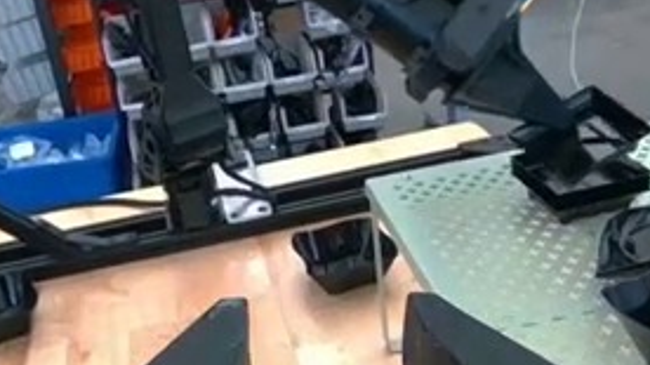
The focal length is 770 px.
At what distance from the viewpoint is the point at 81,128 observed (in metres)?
2.42

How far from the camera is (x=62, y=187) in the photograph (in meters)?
2.21

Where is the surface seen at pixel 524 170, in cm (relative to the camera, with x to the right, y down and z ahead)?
(12.4, -0.7, 49.6)

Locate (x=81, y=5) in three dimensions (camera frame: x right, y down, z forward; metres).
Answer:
(-0.825, -0.596, 2.495)

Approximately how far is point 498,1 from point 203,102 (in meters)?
0.41

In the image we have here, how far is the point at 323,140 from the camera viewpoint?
2.46 metres

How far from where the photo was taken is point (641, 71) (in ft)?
10.90

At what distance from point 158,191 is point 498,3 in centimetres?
59.1

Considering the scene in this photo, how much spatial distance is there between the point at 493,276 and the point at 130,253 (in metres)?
0.47

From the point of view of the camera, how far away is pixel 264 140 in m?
2.42

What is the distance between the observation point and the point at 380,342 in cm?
63.5

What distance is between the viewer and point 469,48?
41.8 centimetres

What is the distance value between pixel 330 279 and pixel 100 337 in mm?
217

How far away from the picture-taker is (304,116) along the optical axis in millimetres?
2460

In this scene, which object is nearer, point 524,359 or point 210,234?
point 524,359

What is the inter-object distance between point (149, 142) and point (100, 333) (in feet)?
0.66

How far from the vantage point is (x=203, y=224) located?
81.1 centimetres

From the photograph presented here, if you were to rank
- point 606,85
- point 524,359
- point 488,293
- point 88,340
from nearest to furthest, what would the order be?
point 524,359, point 488,293, point 88,340, point 606,85

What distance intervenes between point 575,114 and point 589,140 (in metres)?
0.02

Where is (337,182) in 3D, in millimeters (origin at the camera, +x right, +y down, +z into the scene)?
(12, 0, 872)

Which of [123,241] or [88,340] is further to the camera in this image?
[123,241]

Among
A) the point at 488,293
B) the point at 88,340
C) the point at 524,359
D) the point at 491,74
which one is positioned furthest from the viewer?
the point at 88,340

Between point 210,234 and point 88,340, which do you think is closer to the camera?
point 88,340
